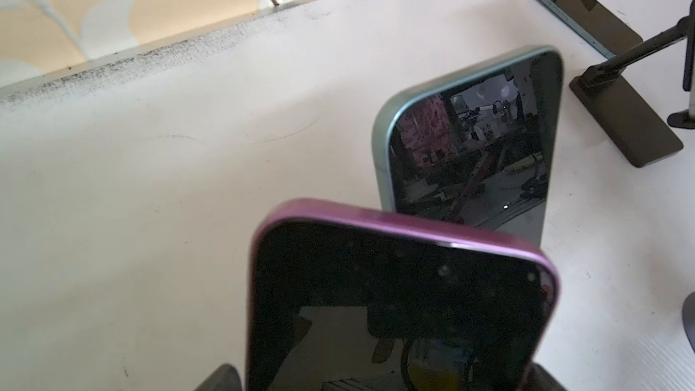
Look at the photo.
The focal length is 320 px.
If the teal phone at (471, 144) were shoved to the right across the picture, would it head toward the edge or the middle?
The edge

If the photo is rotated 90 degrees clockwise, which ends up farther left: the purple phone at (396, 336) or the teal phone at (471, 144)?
The purple phone

